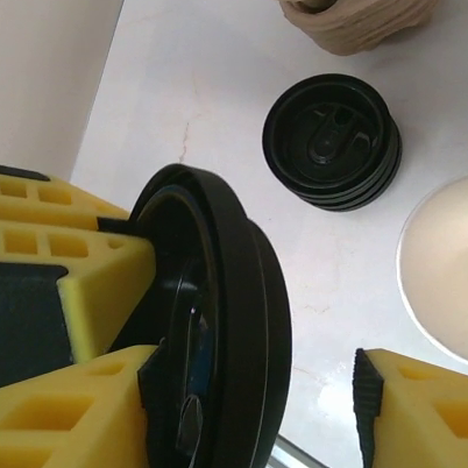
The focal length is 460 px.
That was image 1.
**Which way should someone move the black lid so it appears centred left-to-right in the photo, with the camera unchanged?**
left

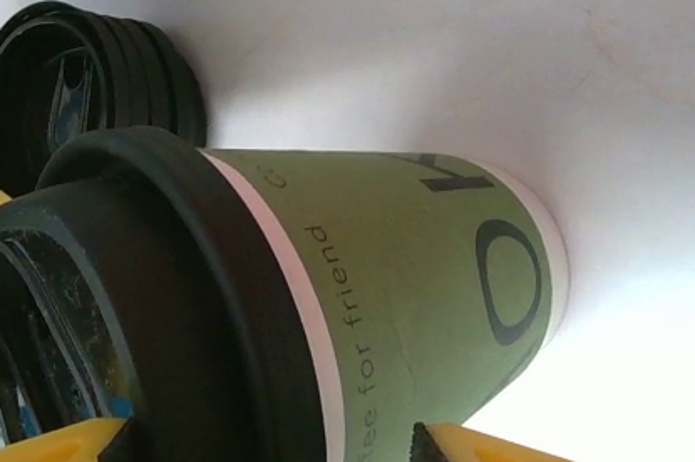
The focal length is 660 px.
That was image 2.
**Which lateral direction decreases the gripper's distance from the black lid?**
left

